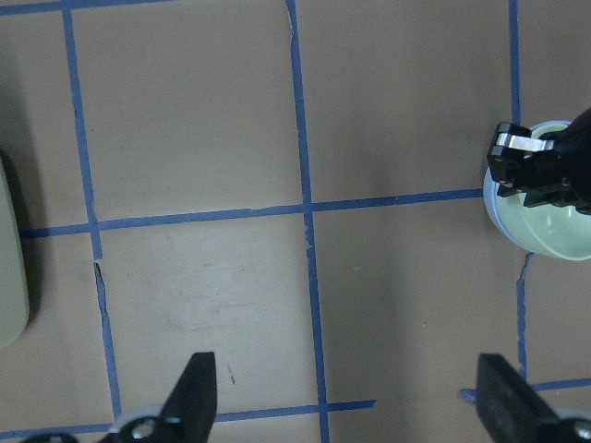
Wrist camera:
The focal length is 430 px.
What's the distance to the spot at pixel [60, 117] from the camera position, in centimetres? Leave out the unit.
47.7

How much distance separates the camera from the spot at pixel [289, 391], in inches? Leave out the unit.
20.2

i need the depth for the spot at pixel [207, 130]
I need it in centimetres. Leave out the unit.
48.0

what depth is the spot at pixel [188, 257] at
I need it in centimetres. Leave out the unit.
49.4

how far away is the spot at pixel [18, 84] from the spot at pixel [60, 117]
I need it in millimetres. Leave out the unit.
57

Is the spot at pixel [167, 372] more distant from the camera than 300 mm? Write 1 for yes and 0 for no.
1

